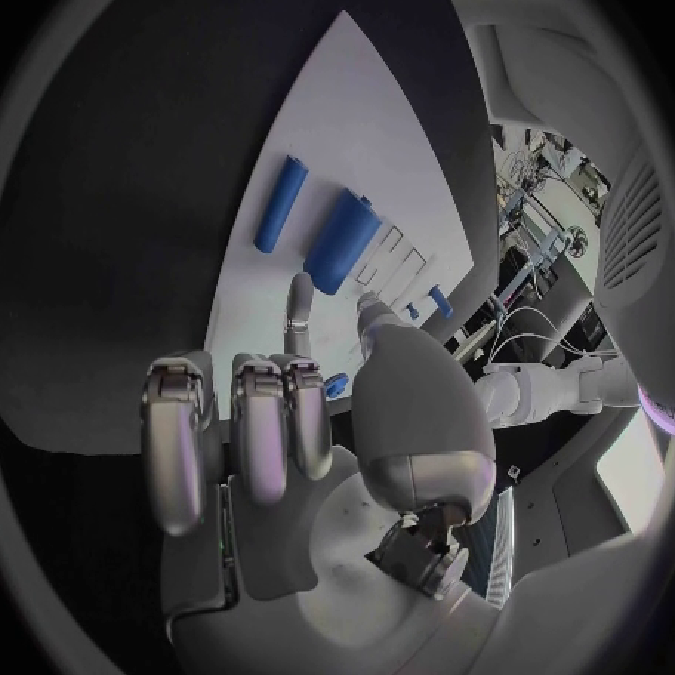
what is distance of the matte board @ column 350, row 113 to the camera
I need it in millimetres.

92 millimetres.

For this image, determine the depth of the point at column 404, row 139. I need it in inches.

The camera is 4.7 inches from the point at column 404, row 139.

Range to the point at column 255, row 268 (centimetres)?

I'd estimate 13.8 centimetres.

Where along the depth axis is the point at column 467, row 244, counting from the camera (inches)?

I'd say 10.6 inches.

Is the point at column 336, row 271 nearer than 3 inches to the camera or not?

no

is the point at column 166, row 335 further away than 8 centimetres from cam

yes

